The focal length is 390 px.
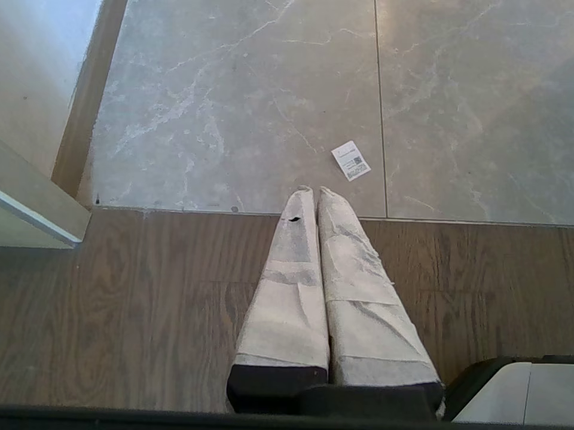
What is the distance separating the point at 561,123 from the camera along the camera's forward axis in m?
0.824

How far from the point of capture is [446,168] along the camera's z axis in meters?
0.783

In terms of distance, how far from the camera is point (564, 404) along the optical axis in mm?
395

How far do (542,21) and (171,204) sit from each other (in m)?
0.952

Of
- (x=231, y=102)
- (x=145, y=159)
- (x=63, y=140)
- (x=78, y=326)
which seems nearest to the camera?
(x=78, y=326)

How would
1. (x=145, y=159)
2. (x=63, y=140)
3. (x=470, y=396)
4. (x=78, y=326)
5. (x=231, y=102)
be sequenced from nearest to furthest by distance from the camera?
(x=470, y=396) < (x=78, y=326) < (x=63, y=140) < (x=145, y=159) < (x=231, y=102)

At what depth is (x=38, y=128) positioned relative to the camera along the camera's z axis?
641 millimetres

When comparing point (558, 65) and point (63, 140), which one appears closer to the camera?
point (63, 140)

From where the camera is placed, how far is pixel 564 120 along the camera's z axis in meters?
0.826

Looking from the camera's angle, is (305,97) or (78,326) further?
(305,97)

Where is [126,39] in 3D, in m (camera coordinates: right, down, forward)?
(-0.382, -0.416, 0.914)

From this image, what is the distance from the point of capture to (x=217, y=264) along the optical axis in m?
0.702

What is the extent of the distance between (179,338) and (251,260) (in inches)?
7.18

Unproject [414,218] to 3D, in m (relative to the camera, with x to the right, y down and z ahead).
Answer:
(0.240, 0.007, 0.743)

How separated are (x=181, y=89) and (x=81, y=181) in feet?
0.952

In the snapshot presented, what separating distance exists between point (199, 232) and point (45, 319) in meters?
0.304

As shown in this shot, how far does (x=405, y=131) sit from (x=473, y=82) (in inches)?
8.17

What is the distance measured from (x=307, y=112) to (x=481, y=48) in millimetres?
440

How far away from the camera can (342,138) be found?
809 millimetres

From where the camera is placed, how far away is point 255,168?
78.2 centimetres

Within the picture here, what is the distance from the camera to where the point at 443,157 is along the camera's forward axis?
2.601ft

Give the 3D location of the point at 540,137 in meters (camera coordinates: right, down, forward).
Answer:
(0.519, -0.159, 0.811)

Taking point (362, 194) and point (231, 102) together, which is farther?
point (231, 102)
